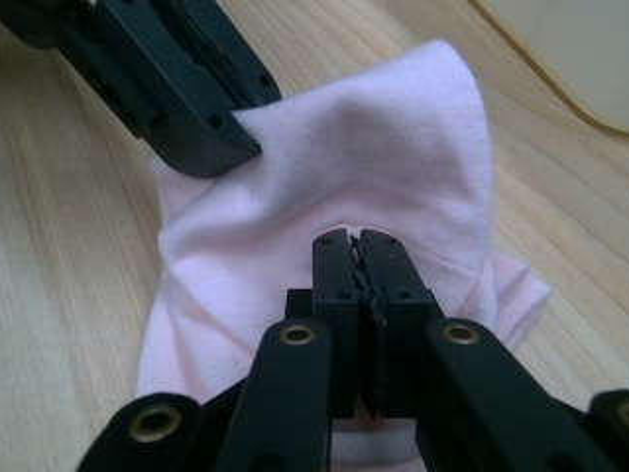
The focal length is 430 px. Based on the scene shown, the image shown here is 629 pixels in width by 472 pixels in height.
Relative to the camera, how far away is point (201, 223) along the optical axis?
89 mm

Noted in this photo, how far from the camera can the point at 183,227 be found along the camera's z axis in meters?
0.090

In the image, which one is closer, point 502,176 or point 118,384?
point 118,384

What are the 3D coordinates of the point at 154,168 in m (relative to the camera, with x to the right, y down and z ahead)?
(-0.043, -0.018, 0.114)

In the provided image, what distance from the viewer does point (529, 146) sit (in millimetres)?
151

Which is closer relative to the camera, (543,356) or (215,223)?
(215,223)

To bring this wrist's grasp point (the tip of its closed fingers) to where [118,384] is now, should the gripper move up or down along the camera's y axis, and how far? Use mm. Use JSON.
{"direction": "down", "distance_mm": 30}

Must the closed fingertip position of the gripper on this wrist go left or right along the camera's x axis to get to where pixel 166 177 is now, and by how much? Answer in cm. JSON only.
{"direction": "left", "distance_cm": 4.8}

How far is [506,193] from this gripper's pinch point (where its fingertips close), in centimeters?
6.4

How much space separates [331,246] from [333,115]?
0.026 metres

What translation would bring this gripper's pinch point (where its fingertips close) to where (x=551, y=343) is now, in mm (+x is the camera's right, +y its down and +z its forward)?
(55, 23, 4)

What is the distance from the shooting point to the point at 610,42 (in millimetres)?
137

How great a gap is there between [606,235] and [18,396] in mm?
171

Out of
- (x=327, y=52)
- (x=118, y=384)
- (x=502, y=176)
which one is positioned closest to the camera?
(x=118, y=384)

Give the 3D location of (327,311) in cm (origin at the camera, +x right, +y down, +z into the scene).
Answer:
(0.2, 1.2, 6.9)

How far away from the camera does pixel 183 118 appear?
8.6 centimetres

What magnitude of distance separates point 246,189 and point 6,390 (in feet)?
0.253

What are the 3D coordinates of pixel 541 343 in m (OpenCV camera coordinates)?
(0.062, 0.029, 0.115)

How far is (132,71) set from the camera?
0.084m

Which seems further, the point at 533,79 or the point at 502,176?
the point at 533,79

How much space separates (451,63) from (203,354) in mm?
76

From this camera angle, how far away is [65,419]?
0.100 metres

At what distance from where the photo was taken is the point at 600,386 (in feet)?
0.365

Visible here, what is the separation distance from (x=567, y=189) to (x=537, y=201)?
13 millimetres

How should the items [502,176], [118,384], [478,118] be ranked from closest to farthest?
1. [478,118]
2. [118,384]
3. [502,176]

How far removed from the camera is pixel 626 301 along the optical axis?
12.4 centimetres

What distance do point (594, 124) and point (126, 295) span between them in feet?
0.562
